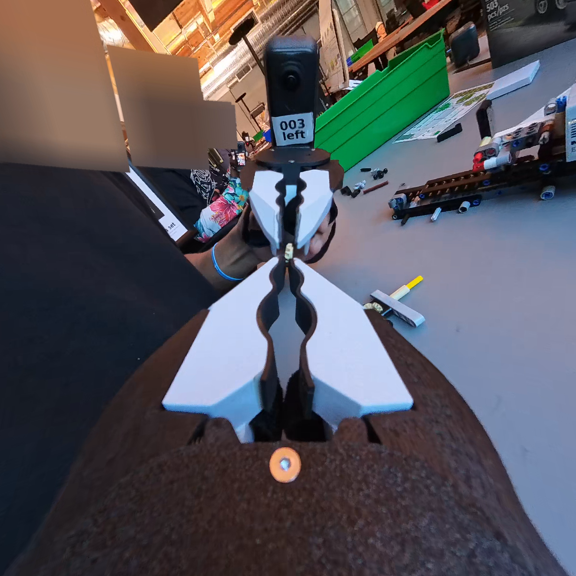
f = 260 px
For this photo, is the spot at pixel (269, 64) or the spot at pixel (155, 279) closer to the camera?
the spot at pixel (269, 64)
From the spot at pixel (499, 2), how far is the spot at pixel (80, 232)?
66.1 centimeters
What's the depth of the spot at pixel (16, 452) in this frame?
13.7 centimeters
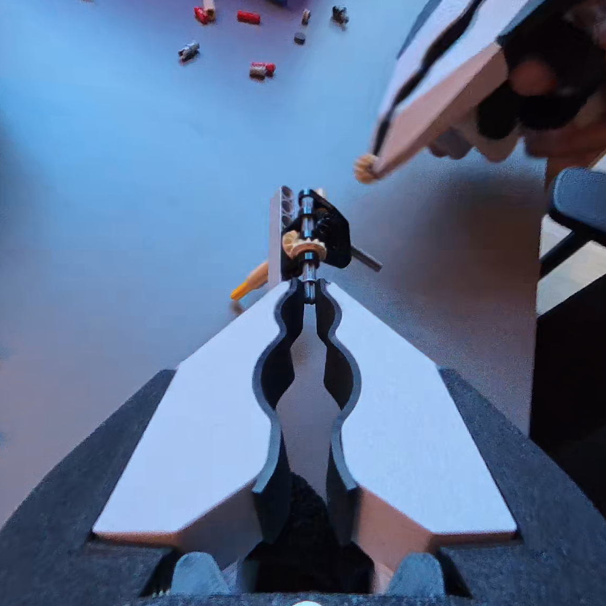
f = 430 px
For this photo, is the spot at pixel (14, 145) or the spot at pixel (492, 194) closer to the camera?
the spot at pixel (14, 145)
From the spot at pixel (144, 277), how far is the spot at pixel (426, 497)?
15.9 centimeters
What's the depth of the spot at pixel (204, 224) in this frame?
21.3 centimeters
